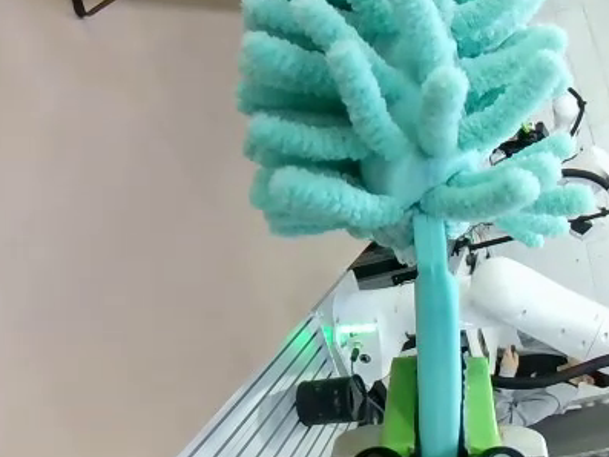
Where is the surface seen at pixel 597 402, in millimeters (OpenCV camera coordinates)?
(2197, 1289, 3628)

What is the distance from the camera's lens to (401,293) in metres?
1.062

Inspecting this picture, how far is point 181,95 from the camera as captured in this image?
1.844 feet

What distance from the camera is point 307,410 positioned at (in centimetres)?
90.1

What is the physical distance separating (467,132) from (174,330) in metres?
0.395

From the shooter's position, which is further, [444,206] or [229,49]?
[229,49]

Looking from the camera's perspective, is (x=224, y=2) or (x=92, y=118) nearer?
(x=92, y=118)

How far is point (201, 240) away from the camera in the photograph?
0.539m

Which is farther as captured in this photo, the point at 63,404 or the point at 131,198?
the point at 131,198

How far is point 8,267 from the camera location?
33.0 centimetres

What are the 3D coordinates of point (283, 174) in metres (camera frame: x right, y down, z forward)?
(-0.005, -0.012, 0.125)

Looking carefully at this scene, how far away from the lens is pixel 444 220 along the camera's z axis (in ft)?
0.415

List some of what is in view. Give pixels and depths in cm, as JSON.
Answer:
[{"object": "fluffy teal chenille duster", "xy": [391, 68], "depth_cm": 12.1}]

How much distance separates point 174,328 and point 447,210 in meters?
0.387

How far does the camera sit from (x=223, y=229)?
0.580m

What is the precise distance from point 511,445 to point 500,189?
55 mm

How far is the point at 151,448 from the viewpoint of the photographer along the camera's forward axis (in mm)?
405

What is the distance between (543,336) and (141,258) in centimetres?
73.7
